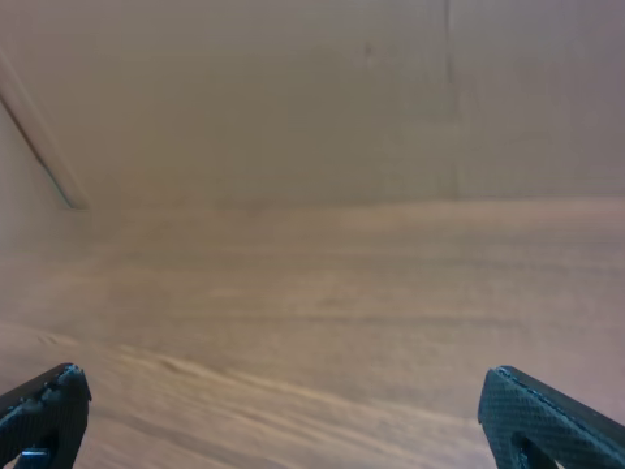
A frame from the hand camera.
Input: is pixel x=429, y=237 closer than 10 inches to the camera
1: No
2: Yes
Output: 1
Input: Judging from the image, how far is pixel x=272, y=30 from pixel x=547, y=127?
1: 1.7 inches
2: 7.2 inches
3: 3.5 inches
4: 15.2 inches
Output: 4
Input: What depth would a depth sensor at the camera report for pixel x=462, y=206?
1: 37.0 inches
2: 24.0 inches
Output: 2
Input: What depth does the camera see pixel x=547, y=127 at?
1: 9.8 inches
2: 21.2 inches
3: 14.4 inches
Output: 2
